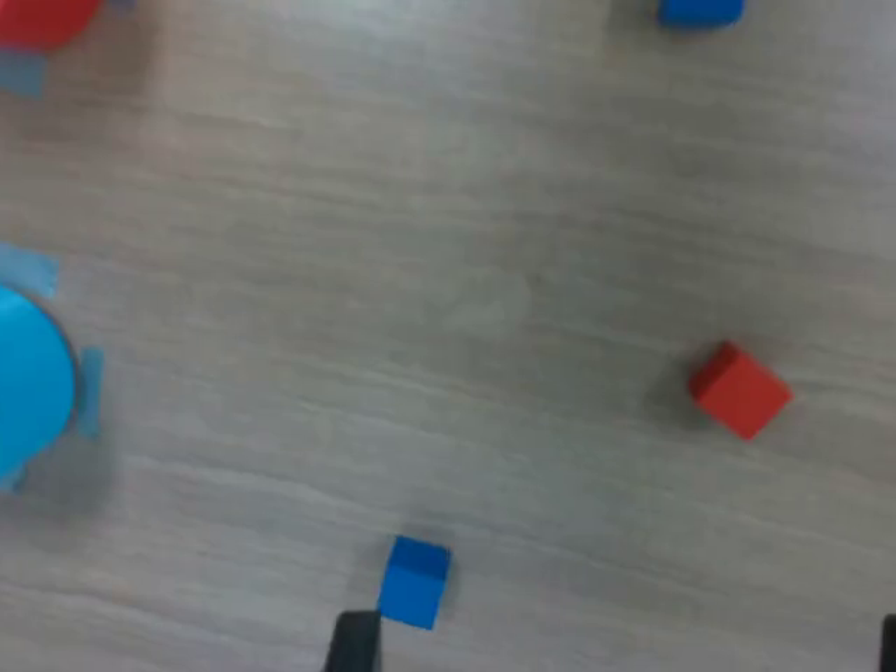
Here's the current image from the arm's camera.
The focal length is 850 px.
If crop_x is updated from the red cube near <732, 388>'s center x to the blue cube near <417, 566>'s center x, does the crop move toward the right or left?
left
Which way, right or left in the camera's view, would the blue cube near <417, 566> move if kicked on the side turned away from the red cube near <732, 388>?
right
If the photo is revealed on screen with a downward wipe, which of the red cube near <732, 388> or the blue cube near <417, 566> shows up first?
the red cube
